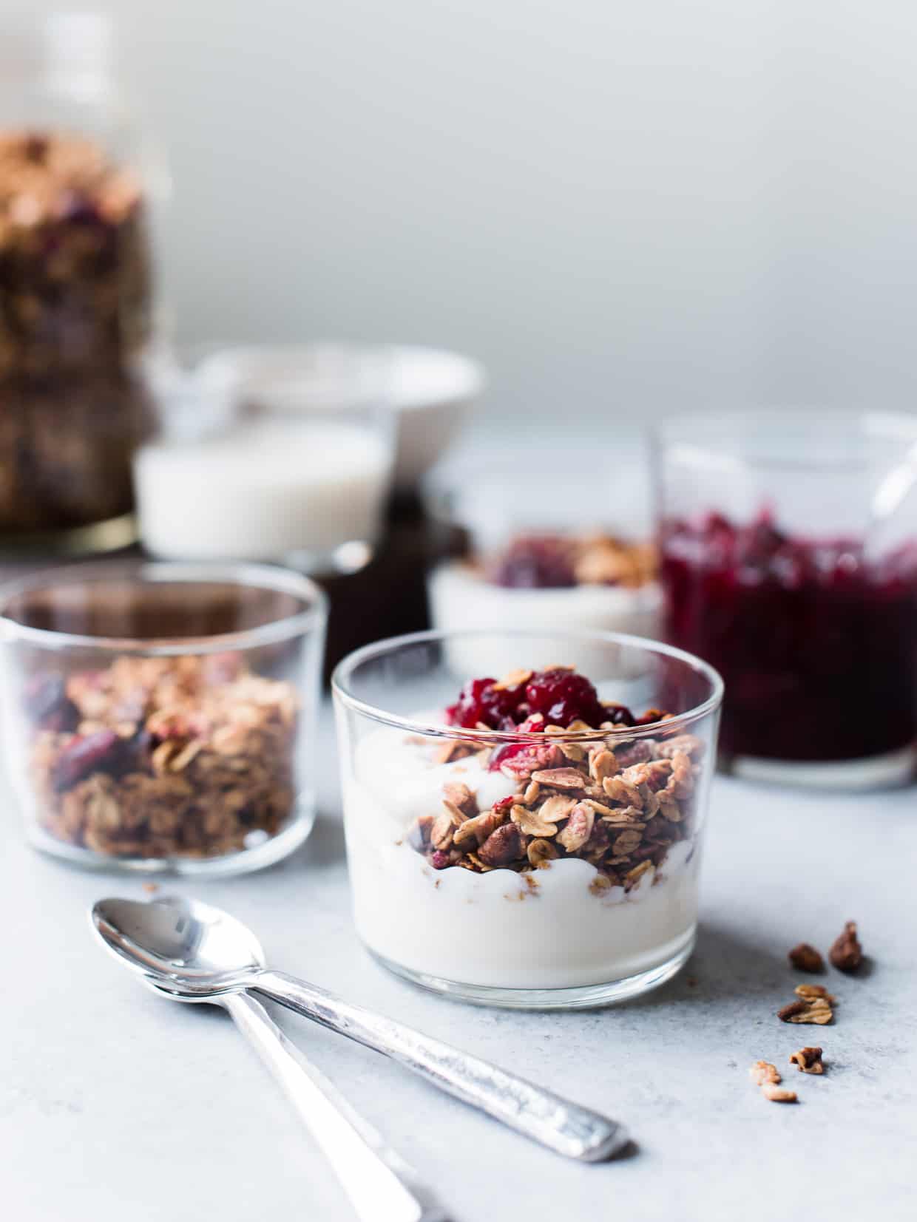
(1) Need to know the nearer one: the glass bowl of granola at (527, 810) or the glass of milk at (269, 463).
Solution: The glass bowl of granola
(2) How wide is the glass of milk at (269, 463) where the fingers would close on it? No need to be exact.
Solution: 8 centimeters
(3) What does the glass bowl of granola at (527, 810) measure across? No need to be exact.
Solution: 9 centimeters
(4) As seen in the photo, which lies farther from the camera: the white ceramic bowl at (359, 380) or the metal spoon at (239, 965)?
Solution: The white ceramic bowl
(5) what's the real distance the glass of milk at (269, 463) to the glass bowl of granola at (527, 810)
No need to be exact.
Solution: 26 centimeters
